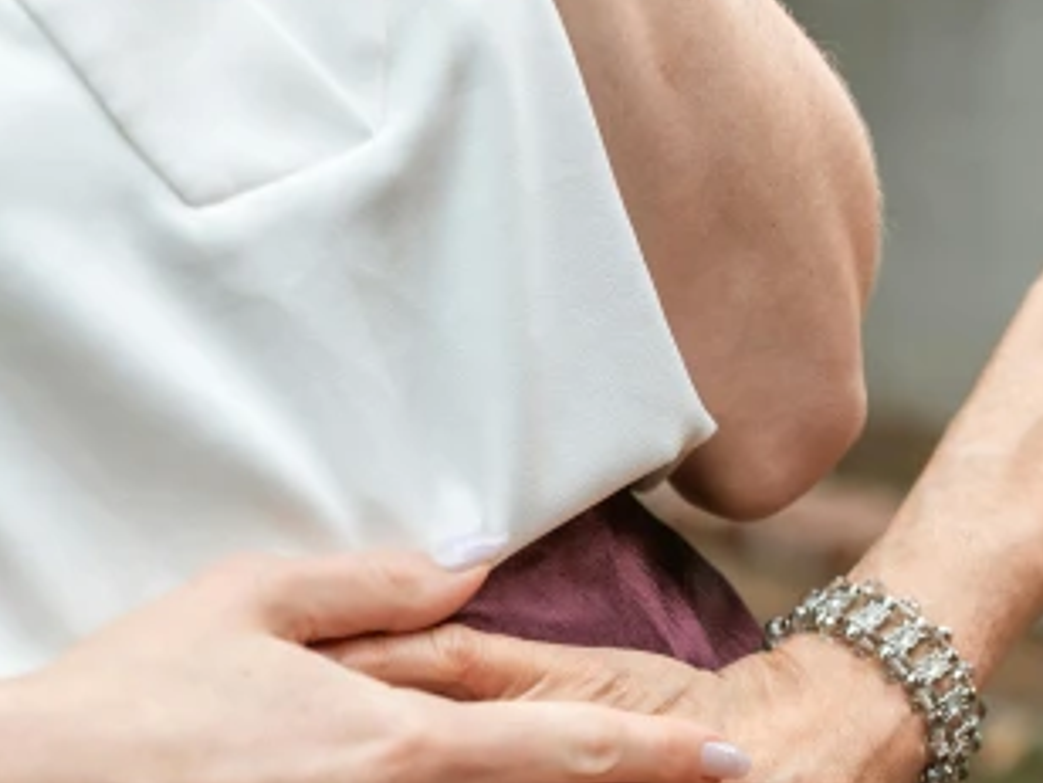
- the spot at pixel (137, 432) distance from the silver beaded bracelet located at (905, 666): 9 inches.
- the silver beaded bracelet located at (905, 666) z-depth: 38 inches.
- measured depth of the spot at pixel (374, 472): 35 inches.
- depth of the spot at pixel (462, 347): 35 inches.
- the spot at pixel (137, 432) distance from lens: 34 inches.
